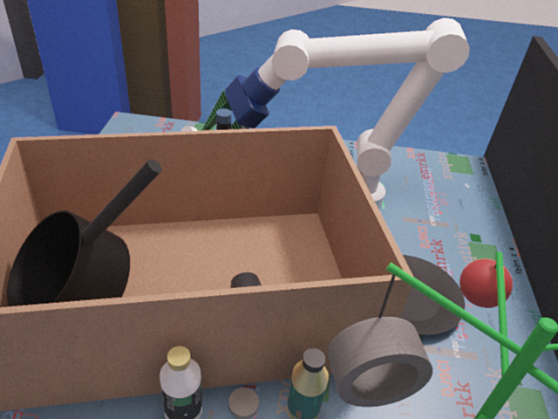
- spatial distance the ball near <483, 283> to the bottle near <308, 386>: 26.5 cm
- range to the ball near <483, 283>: 61.2 cm
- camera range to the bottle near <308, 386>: 68.5 cm
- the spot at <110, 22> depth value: 248.3 cm
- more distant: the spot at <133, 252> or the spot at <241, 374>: the spot at <133, 252>
